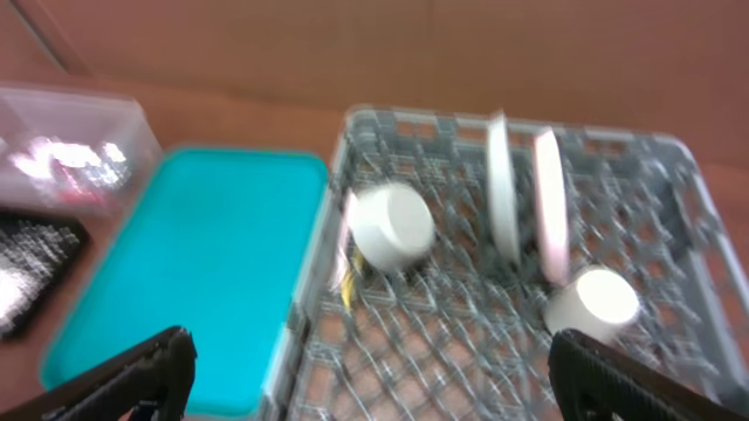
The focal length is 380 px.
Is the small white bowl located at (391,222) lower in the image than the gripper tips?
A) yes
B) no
B

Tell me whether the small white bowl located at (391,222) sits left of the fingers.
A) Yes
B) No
B

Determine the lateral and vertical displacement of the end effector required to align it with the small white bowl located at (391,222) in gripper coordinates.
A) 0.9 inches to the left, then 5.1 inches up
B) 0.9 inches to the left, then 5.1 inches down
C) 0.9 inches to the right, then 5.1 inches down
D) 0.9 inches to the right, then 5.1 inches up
C

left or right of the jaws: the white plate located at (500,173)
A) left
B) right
B

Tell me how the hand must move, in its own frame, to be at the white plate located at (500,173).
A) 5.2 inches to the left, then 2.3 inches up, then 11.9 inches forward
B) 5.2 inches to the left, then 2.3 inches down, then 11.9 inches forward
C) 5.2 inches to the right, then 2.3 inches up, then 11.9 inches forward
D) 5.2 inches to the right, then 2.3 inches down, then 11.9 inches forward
D

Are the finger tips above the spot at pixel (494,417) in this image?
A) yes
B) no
A

